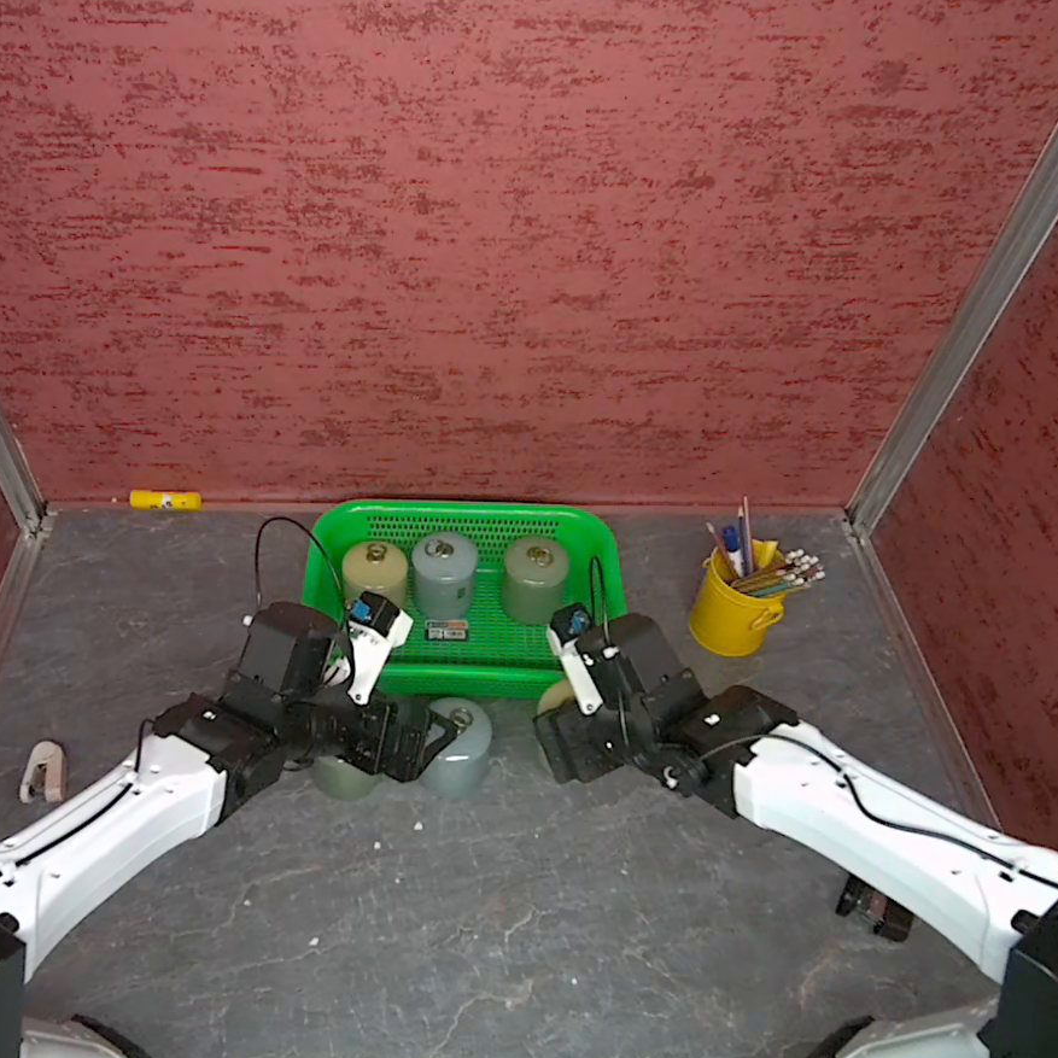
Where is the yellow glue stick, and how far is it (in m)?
(171, 500), 1.243 m
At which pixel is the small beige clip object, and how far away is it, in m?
(45, 761), 0.960 m
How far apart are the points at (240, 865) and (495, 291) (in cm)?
69.2
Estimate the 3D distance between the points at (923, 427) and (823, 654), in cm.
32.8
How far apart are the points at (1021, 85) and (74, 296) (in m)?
1.004
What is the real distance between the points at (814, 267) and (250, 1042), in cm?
100.1
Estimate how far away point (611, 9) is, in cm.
78.2
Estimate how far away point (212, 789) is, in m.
0.580
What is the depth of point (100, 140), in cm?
87.6
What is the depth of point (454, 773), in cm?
94.0
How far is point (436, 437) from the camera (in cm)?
117.4
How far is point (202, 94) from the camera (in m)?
0.840
